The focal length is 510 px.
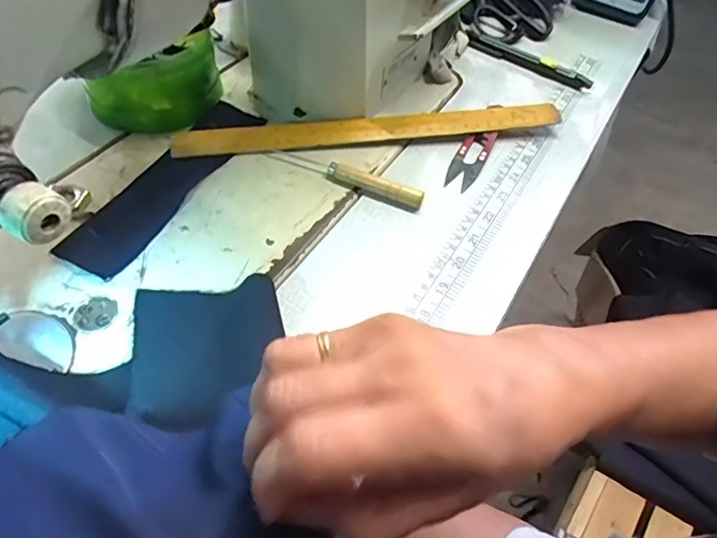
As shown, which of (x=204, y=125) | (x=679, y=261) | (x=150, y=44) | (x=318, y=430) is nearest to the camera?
(x=318, y=430)

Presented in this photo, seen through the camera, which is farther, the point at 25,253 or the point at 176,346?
the point at 25,253

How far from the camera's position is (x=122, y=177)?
0.359 metres

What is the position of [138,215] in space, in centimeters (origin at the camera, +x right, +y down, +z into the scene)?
(-14.5, -3.6, 33.8)

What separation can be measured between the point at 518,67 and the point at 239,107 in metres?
0.265

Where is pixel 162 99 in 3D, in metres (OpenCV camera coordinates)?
(-0.145, -0.126, 0.378)

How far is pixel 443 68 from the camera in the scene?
0.460 m

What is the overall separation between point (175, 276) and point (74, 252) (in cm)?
6.3

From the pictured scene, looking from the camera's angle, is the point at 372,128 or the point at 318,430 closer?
the point at 318,430

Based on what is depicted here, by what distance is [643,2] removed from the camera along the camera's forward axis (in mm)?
539

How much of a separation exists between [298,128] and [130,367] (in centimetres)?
21.5

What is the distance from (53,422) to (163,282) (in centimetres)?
14.1

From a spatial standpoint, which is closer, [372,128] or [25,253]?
[25,253]

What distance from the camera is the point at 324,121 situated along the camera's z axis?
40.3 centimetres

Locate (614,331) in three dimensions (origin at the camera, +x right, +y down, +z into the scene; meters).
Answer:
(0.130, 0.032, 0.261)

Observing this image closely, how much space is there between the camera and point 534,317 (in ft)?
4.031

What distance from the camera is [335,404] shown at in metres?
0.153

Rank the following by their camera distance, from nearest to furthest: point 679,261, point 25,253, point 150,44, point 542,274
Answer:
point 150,44
point 25,253
point 679,261
point 542,274

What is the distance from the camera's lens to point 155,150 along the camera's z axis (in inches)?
14.75

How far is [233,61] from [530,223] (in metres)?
0.295

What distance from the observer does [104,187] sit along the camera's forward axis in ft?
1.155

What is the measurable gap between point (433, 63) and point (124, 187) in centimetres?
28.4

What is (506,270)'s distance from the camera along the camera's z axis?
0.338 metres
